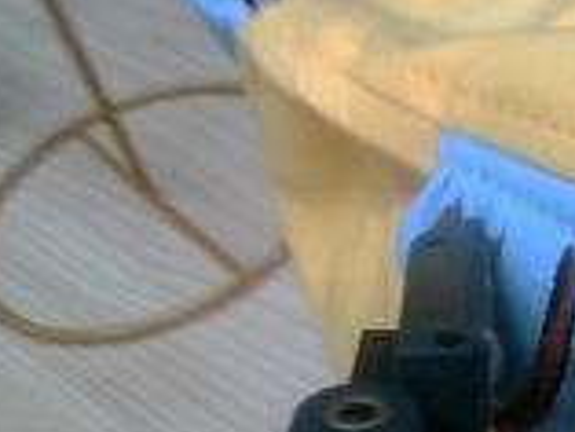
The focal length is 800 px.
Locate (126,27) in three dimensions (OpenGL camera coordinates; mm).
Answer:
(-88, 108, -491)

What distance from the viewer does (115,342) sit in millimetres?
316

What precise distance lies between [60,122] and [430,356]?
0.386 meters

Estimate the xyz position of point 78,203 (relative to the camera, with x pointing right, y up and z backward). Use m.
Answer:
(-0.090, 0.005, -0.382)

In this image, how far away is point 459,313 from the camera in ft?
0.261

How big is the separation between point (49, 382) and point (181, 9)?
25.7 centimetres

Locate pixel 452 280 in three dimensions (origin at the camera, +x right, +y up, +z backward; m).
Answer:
(0.018, -0.007, -0.087)

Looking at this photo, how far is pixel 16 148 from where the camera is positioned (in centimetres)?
42.6

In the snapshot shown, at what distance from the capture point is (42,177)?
0.404 metres

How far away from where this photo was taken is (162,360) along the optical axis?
0.304m

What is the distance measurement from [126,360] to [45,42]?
0.255 meters

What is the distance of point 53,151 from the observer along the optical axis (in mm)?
416

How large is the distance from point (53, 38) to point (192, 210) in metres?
0.196

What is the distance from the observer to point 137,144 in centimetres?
40.4

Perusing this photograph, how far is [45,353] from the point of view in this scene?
32.1 cm

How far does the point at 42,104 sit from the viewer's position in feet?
1.478

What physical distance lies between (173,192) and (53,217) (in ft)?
0.178
